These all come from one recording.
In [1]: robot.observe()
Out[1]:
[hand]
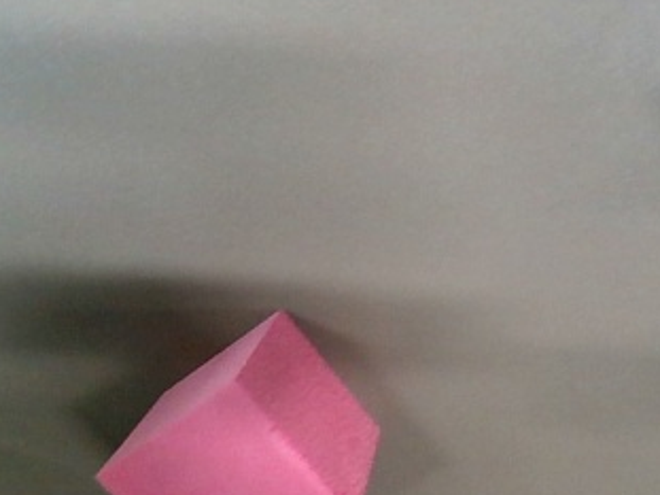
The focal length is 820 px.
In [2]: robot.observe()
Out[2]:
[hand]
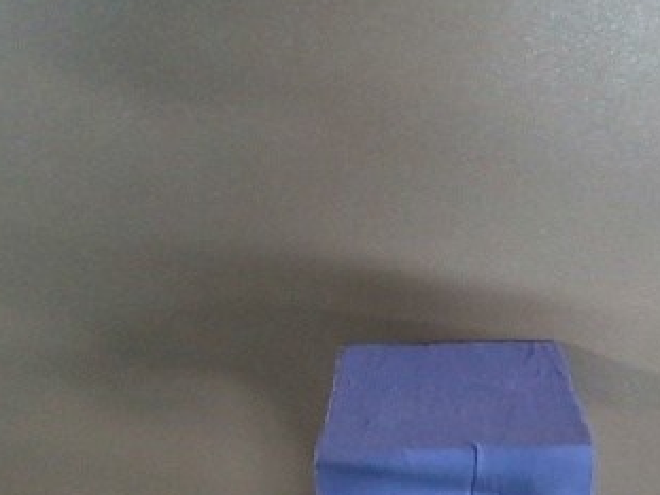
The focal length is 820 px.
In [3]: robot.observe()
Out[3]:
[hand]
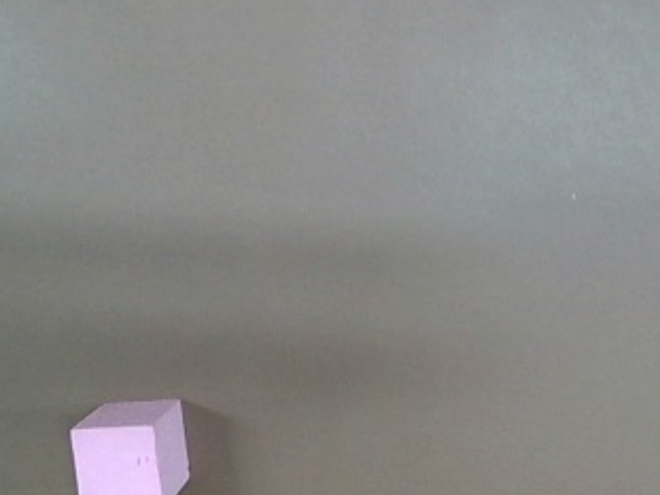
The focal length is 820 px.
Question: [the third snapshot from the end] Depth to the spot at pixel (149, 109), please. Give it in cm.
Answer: From where the picture was taken, the spot at pixel (149, 109) is about 29.6 cm away.

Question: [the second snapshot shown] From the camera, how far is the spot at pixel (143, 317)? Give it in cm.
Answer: From the lens, the spot at pixel (143, 317) is about 24.3 cm away.

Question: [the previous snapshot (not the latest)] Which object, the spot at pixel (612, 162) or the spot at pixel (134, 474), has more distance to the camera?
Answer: Of the spot at pixel (612, 162) and the spot at pixel (134, 474), the camera is farther from the spot at pixel (134, 474).

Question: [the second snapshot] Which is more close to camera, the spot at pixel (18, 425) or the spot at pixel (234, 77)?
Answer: Out of the spot at pixel (18, 425) and the spot at pixel (234, 77), closest to the camera is the spot at pixel (234, 77).

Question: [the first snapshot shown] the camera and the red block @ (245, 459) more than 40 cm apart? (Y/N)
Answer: N.

